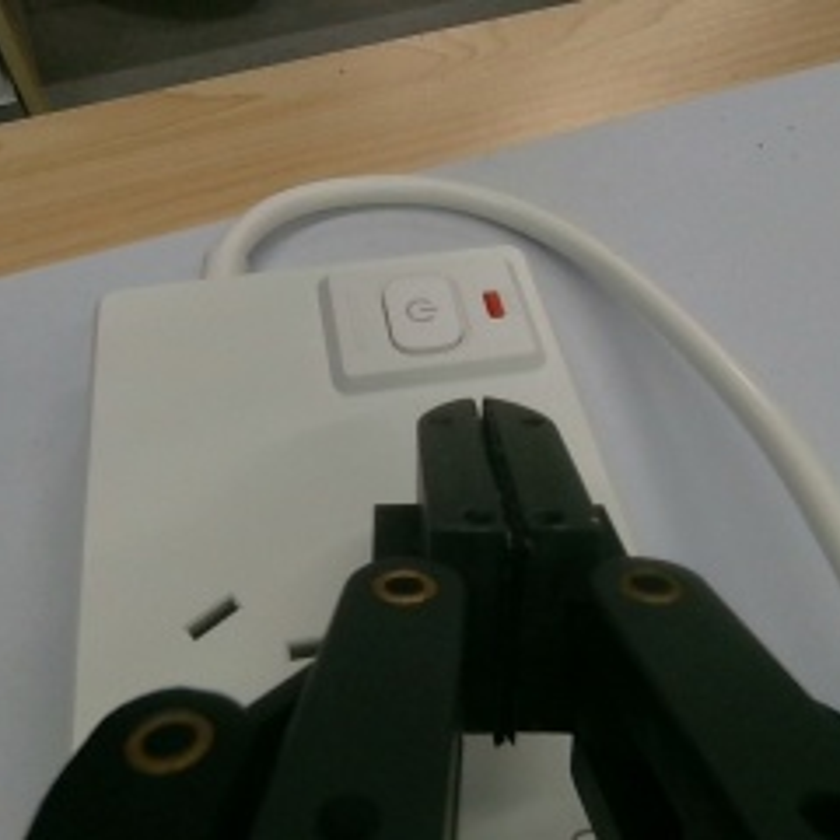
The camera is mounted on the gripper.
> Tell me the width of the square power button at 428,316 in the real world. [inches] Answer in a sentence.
The span of the square power button at 428,316 from edge to edge is 1.5 inches.
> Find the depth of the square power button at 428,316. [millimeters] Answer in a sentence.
Along the camera's viewing axis, the square power button at 428,316 is 142 millimeters out.
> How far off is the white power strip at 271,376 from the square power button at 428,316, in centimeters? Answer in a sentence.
The white power strip at 271,376 lies at a distance from the square power button at 428,316 of about 3.1 centimeters.
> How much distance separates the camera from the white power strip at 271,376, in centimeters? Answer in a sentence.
The white power strip at 271,376 is at a depth of 13.7 centimeters.
